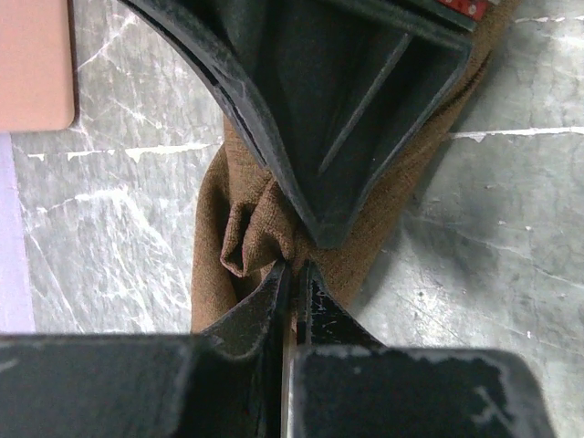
Operator: i need the depth for the surface at (320, 22)
A rough figure will do. Say it as you would aloud.
Robot: nine centimetres
Operator: What's the camera's distance to the surface at (495, 369)? A rough figure will do. Say it as you would aloud.
Robot: three centimetres
Operator: Find the distance between the surface at (351, 151) and the camera. A rough figure will do. Say it as you would aloud.
Robot: twelve centimetres
Operator: Identify whichever of the surface at (204, 160) and the surface at (422, 234) lies farther from the camera.
Robot: the surface at (204, 160)
Operator: Give the depth of the surface at (0, 142) relative to the camera. A rough figure will do. Say it as you would aloud.
Robot: forty-eight centimetres
Operator: Compute the depth of the surface at (455, 199) in camera coordinates. A rough figure will do. Say it as you would aloud.
Robot: fifteen centimetres
Operator: What's the as-the-crow-flies distance from the surface at (455, 199) to the surface at (320, 22)? A rough figure will do. Say it as you would aloud.
Robot: nine centimetres
